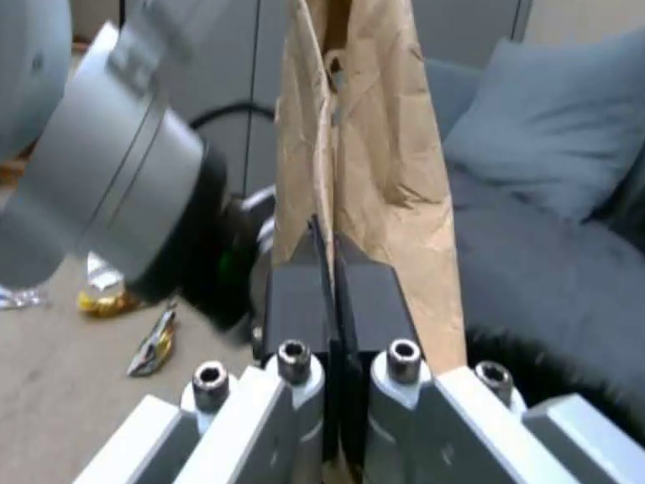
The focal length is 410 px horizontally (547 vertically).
Operator: What depth does the camera see the paper at pixel x=360, y=131 at in cm? Just the number.
Robot: 16.7
Operator: Find the depth of the surface at x=406, y=432. [cm] Just the number.
Robot: 8.5
Operator: distance camera the surface at x=624, y=338
[cm] Just the number.
Robot: 49.2
Operator: Depth-wise, how much farther is the surface at x=503, y=169 than the surface at x=570, y=297 in cm? Just the number.
Robot: 63.3
Operator: Is the surface at x=306, y=433 further away from the camera than the surface at x=640, y=385?
Robot: nope
Operator: Let me know the depth of the surface at x=398, y=465. [cm] Just the number.
Robot: 8.9
Operator: Tell me the distance between the surface at x=640, y=385 and the paper at pixel x=360, y=131. [cm] Just the number.
Robot: 45.0
